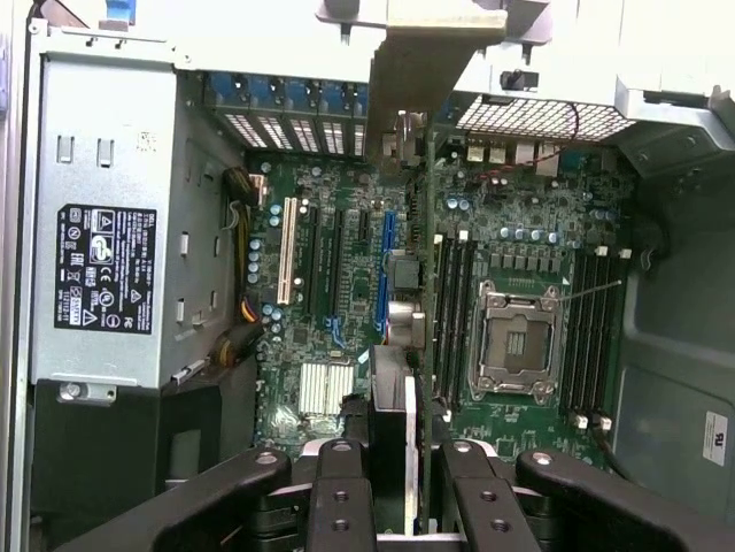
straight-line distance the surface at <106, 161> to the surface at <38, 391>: 12.3 cm
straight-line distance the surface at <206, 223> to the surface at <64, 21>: 12.5 cm
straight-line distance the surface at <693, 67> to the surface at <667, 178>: 15.4 cm
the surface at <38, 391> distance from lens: 23.1 cm
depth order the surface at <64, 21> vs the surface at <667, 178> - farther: the surface at <667, 178>
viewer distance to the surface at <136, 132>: 22.7 cm
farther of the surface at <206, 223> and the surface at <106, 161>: the surface at <206, 223>
